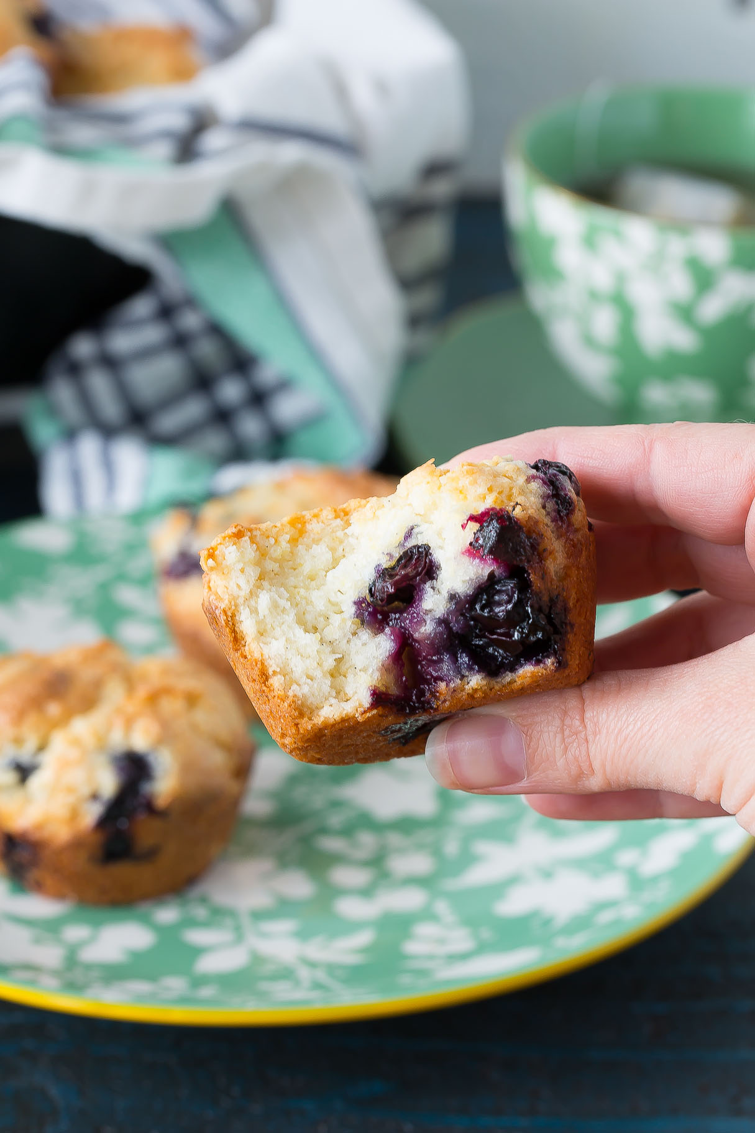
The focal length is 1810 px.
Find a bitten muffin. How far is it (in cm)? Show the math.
Pixel: (406, 608)
Endpoints: (229, 659), (593, 550)
Apparent size = √((593 − 229)² + (659 − 550)²) = 380 px
Physical size ≈ 6.2 cm
Distance = focal length × physical size ÷ apparent size = 1810 × 6.2 ÷ 380 = 29.5 cm
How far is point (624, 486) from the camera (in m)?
0.324
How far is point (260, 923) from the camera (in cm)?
38.8
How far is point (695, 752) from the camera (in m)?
0.288
